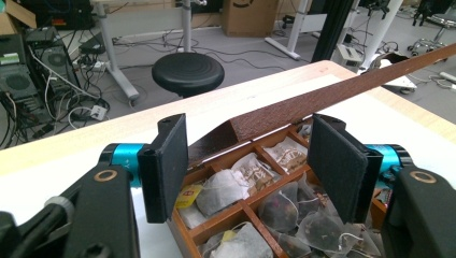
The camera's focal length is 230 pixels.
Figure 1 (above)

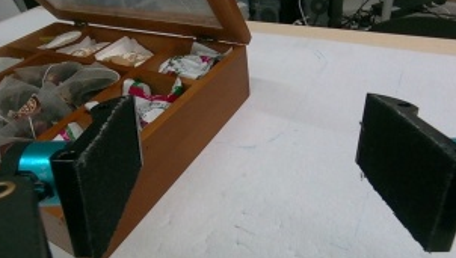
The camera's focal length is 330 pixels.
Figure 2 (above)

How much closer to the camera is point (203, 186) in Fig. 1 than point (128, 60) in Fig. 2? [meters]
0.05 m
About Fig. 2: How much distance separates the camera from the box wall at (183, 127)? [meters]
0.23 m
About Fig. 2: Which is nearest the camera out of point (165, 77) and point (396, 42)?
point (165, 77)
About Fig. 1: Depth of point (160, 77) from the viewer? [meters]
0.95 m
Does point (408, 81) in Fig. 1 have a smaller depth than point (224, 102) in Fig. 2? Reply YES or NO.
NO
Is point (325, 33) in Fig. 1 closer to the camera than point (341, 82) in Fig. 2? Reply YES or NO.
NO
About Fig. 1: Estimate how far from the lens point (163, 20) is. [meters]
1.71 m
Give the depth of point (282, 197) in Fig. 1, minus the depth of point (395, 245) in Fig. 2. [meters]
0.07 m
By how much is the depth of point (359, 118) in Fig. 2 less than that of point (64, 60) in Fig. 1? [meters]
1.07 m
